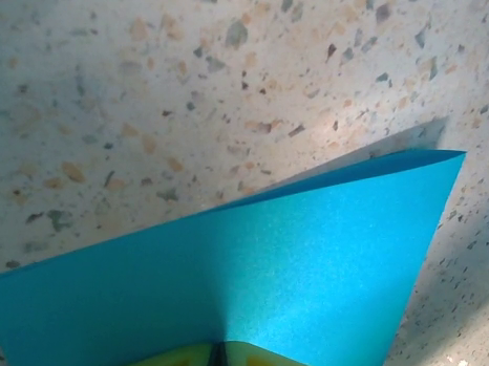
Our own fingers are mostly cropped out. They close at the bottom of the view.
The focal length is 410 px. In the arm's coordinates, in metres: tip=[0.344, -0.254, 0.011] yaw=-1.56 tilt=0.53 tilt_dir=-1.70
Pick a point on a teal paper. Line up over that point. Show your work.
Teal paper: pixel (299, 270)
Going straight down, the gripper lands at: (213, 358)
Gap right in the image: about 0.019 m
Gap up in the image: about 0.021 m
Image right, in the arm's axes = (cos(yaw), sin(yaw)) = (cos(-1.56), sin(-1.56)) = (0.011, -1.000)
Image up, in the arm's axes = (-sin(yaw), cos(yaw)) = (1.000, 0.011)
Move = gap right * image right + gap up * image up = 0.019 * (0.011, -1.000) + 0.021 * (1.000, 0.011) = (0.021, -0.019) m
New position = tip + move = (0.344, -0.254) + (0.021, -0.019) = (0.365, -0.273) m
Distance to move = sqrt(0.021^2 + (-0.019)^2) = 0.028 m
Lined up before the move (within 0.02 m)? 0.028 >= 0.02, so no
